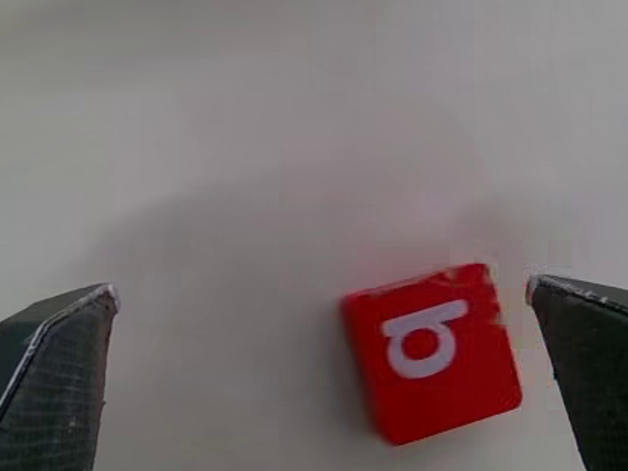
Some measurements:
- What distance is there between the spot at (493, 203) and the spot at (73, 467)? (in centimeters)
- Around 9.4 centimeters
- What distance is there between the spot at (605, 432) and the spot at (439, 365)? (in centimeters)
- Around 3.8 centimeters
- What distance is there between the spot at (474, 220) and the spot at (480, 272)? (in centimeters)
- Around 1.2 centimeters
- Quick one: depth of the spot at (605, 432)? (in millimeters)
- Around 81 millimeters
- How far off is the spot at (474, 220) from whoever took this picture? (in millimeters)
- Around 126 millimeters
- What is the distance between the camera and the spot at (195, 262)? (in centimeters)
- Around 11.5 centimeters
